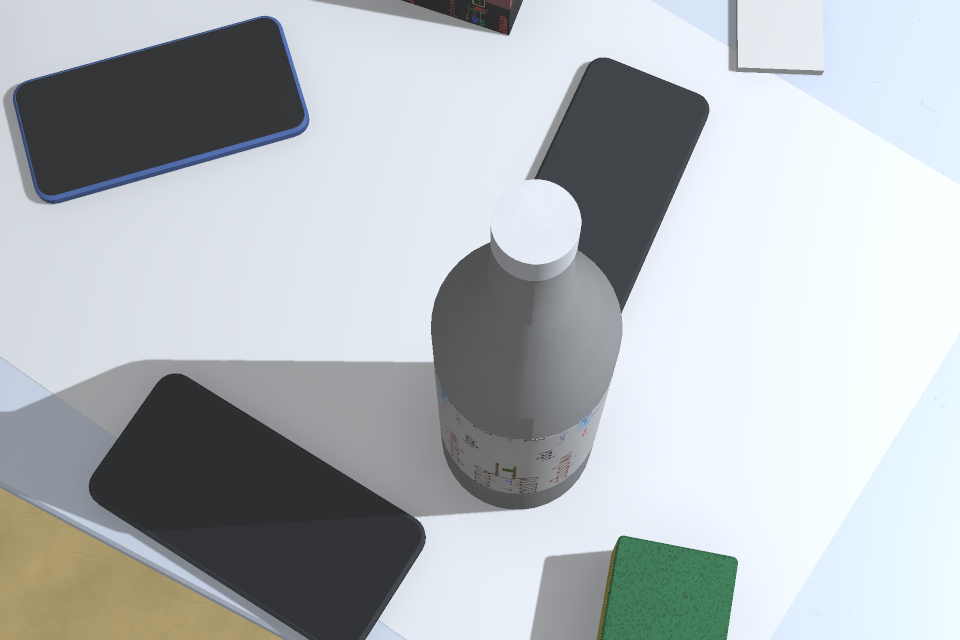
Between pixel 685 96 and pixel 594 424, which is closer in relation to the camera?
pixel 594 424

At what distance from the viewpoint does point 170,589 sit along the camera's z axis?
1.745m

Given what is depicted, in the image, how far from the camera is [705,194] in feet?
2.846

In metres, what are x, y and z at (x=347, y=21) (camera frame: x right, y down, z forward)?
(-0.072, -0.163, 0.898)

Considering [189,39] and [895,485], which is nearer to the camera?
[895,485]

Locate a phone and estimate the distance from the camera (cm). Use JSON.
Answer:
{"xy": [159, 109], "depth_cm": 87.3}

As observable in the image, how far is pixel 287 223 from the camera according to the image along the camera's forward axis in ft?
2.830

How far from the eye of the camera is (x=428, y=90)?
88.6 centimetres

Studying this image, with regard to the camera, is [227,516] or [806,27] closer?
[227,516]

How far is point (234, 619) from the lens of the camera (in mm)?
1736

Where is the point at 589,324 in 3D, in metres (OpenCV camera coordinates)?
(0.041, 0.002, 0.618)

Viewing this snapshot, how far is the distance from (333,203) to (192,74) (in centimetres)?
10.5

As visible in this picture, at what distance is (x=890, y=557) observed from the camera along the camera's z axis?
81.0cm

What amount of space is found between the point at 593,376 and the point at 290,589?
237 mm

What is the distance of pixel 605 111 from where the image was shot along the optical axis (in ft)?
2.864

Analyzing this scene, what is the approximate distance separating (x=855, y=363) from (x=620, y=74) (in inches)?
7.76

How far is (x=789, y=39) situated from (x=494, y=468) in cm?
31.2

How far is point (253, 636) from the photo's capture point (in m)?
1.730
